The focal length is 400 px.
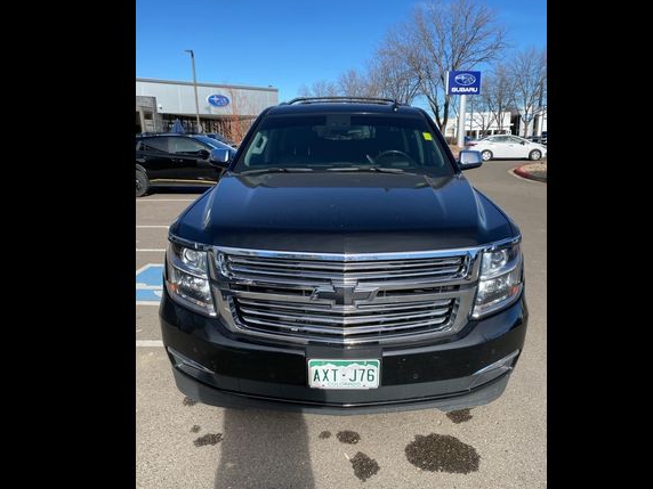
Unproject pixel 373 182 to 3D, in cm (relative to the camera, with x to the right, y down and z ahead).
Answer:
(29, -38, 244)

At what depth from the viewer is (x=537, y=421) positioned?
232 centimetres

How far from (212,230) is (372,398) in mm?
1053

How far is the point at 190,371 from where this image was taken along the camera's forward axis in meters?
1.93

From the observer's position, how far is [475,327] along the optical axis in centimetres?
179

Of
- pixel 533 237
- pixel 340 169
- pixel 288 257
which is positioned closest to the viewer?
pixel 288 257

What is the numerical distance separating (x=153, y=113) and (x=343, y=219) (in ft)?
149

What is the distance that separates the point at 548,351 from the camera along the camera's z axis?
9.58ft

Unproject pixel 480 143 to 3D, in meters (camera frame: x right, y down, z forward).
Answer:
(10.13, -6.70, 25.76)

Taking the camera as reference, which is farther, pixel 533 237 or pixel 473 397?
pixel 533 237

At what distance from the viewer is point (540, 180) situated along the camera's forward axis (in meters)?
13.9

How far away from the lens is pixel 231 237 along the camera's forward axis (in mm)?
1786

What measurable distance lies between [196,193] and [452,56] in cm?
2547

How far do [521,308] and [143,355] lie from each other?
2.74 metres

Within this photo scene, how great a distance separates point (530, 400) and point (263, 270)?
6.42 feet

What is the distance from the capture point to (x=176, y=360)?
1986mm

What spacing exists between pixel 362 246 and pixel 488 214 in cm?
81

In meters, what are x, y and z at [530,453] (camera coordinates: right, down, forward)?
(1.09, 1.12, 2.10)

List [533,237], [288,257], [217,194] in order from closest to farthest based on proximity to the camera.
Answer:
[288,257] < [217,194] < [533,237]

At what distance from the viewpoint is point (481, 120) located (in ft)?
230

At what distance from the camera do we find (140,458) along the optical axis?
6.98 feet

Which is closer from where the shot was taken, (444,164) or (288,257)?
(288,257)

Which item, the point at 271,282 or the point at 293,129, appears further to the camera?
the point at 293,129
